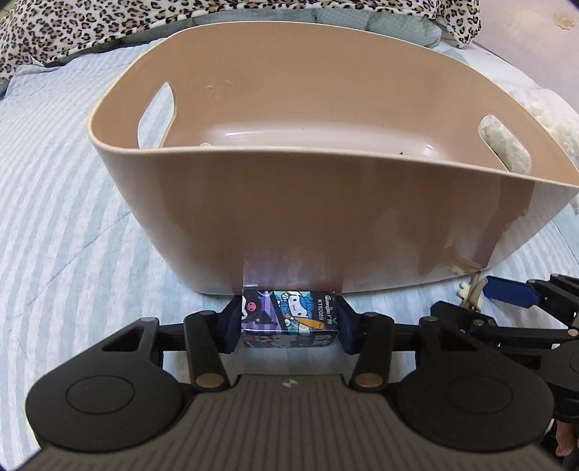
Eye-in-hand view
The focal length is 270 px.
1. Looking at this photo, what's the depth of the small cartoon-printed box at column 289, row 315 in cm? Leave out the unit.
12.4
2. How far away does the spot at column 241, row 232 sit from the point where this was shot in cm? Leave out the unit.
9.2
3. How far is the blue-striped bedspread at column 65, row 225 located from the tan plastic basket at column 289, row 225 in cm? Leave out the unit.
19.5
4. How far away does the tan plastic basket at column 289, row 225 sit from the point where this was shot in cm? Leave out the unit.
9.0
5. Estimate the distance from the camera to the blue-striped bedspread at column 65, row 225. Use cm. Leave out the unit.
16.2
